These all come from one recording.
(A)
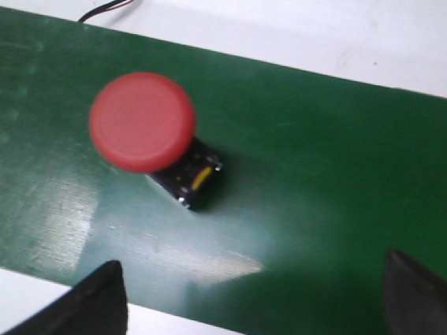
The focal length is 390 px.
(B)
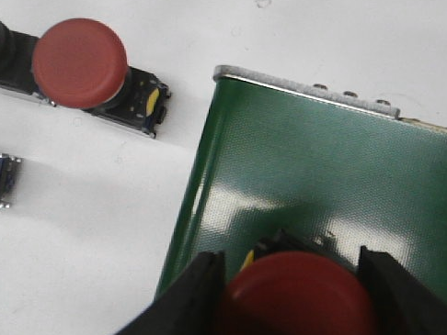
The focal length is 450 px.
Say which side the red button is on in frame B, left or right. left
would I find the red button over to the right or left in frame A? left
